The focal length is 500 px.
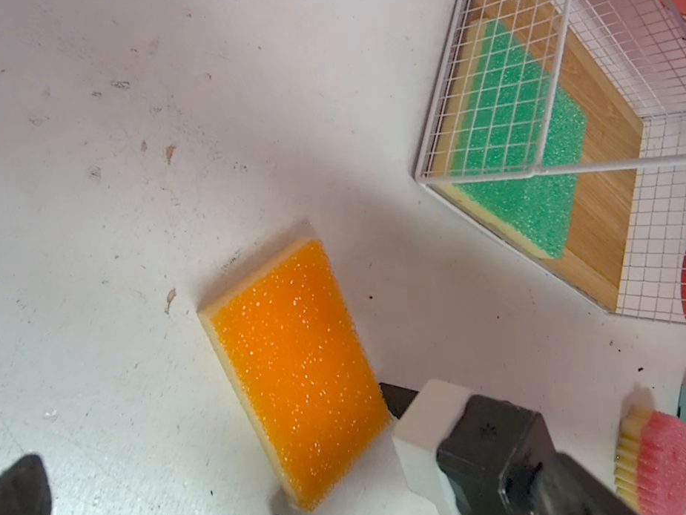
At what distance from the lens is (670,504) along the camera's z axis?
0.54 m

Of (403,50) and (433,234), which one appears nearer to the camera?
(403,50)

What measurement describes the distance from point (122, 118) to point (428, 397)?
169 millimetres

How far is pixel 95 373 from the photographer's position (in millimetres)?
207

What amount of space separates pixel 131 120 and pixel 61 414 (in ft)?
0.39

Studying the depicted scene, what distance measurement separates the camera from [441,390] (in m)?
0.21

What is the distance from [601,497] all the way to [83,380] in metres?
0.19

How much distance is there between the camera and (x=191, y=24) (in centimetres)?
22.2

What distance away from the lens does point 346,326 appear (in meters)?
0.28

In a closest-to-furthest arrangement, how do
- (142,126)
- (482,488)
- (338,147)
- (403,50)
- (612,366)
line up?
(482,488) → (142,126) → (338,147) → (403,50) → (612,366)

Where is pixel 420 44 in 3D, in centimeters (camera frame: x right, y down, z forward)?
(5.1, -13.5, 32.8)

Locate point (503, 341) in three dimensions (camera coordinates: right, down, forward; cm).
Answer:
(12.2, 5.8, 41.0)

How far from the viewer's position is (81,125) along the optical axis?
19.4 cm

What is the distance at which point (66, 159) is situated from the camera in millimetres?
191

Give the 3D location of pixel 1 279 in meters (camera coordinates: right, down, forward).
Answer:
(-0.132, 0.008, 0.180)

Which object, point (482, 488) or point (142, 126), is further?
point (142, 126)

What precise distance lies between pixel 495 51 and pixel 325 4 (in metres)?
0.12

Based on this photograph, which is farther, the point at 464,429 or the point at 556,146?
the point at 556,146

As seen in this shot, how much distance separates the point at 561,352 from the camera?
469mm

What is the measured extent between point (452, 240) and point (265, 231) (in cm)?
15.5

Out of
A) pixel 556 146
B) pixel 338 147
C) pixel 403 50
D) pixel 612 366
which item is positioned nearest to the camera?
pixel 338 147

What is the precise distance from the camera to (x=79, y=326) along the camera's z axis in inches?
7.89

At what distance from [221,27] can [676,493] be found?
1.948 feet
